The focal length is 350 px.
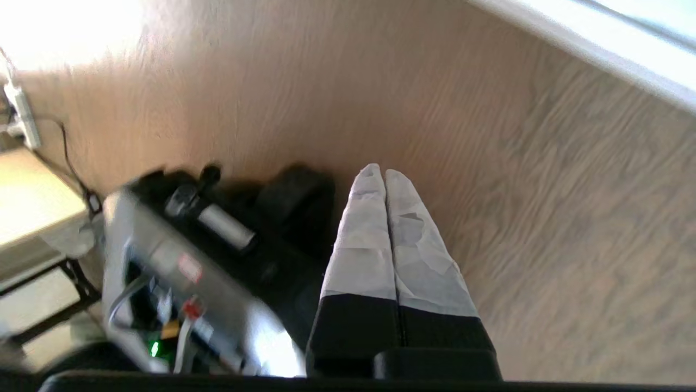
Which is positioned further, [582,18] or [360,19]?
[360,19]

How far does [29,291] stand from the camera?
1.555 meters

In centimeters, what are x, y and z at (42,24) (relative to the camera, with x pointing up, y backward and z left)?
(41.5, -83.8, 74.1)

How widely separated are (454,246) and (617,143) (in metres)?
0.224

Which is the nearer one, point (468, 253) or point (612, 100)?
point (612, 100)

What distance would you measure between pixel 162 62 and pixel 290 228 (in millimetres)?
455

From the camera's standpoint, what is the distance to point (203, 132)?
0.688 m

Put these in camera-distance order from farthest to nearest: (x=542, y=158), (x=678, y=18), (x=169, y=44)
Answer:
(x=169, y=44) > (x=542, y=158) > (x=678, y=18)

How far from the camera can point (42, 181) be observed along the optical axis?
122.0 cm

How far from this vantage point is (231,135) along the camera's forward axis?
642 mm

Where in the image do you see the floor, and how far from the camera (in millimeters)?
(544, 190), 392 millimeters

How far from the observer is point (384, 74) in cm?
43.3

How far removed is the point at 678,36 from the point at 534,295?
32.0cm

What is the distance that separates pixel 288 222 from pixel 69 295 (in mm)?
1771

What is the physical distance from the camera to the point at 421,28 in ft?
1.267

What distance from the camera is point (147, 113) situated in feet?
2.528

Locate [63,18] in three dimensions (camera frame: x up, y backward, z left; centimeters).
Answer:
(39.7, -77.4, 63.7)

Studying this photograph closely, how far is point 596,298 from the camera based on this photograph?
41.2cm
